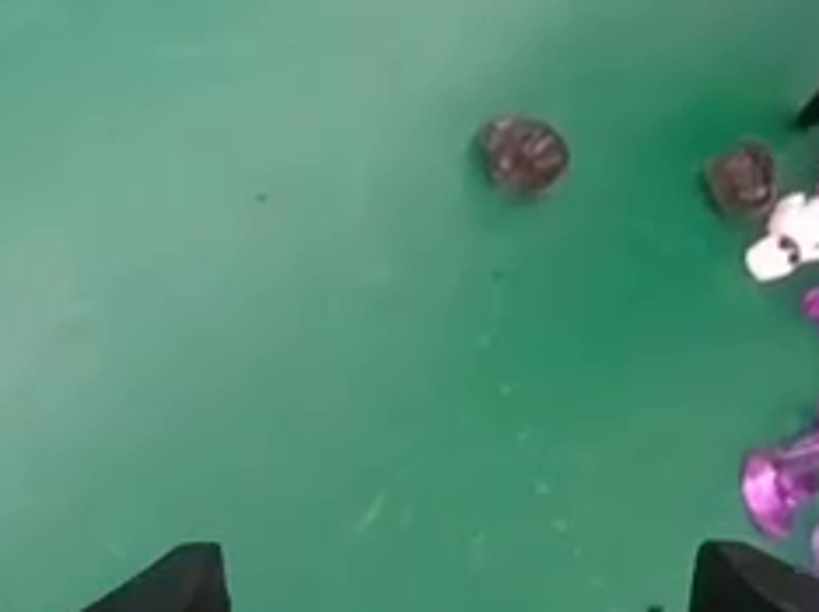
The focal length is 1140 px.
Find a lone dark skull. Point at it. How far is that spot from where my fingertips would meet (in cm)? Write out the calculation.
Where the fingertips would meet: pixel (461, 598), depth ≈ 11.0 cm
Lone dark skull: pixel (523, 152), depth ≈ 29.4 cm
Forward = object depth - fingertip depth = 29.4 - 11.0 = 18.4 cm
Right of the fingertips ≈ 3.3 cm
Down from the fingertips ≈ -8.3 cm
Distance = √(forward² + right² + down²) = √(18.4² + 3.3² + (-8.3)²) = 20.5 cm
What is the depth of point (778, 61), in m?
0.35
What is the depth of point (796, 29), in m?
0.35
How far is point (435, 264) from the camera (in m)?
0.29
